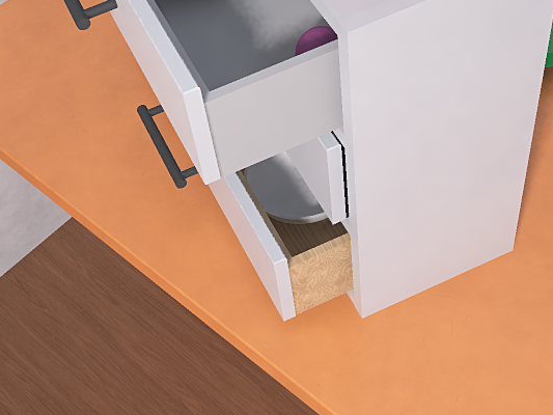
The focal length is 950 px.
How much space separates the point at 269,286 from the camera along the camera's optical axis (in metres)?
0.854

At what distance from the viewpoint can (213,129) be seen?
638 millimetres

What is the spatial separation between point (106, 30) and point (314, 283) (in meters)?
0.480

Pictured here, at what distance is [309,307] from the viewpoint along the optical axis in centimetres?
86.1

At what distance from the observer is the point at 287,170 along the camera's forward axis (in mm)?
953

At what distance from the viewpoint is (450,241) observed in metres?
0.836

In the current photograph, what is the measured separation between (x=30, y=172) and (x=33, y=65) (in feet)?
0.548

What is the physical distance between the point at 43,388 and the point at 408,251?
100.2 cm

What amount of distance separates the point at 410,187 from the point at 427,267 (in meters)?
0.128

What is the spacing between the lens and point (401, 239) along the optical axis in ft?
2.617

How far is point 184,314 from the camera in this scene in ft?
5.558

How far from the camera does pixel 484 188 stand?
2.612 feet

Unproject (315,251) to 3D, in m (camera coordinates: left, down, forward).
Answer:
(-0.033, 0.037, 0.806)

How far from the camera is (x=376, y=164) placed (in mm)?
707

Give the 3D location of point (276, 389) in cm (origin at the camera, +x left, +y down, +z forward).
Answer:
(0.0, 30.4, 158.9)

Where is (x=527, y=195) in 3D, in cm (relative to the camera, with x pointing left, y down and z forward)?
(-24.1, -1.1, 93.3)
